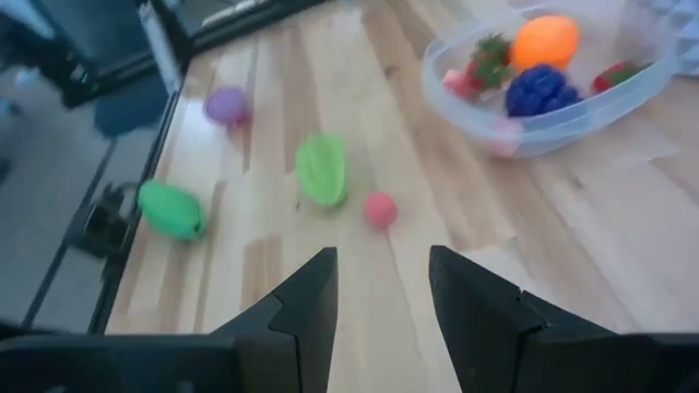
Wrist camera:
If a tool sweeps the pink ball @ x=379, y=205 rightward in the camera image, does the pink ball get closer to the red toy strawberry @ x=625, y=69? Answer in JSON.
=> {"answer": "yes"}
To slide the red toy strawberry @ x=625, y=69 toward the pink ball, which way should I push it, left or right, from the camera's view? Answer in JSON.
=> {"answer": "left"}
In standard image coordinates, where y grows downward, which of the pink ball or the orange fruit @ x=547, y=39 has the smaller y value? Answer in JSON.
=> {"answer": "the orange fruit"}
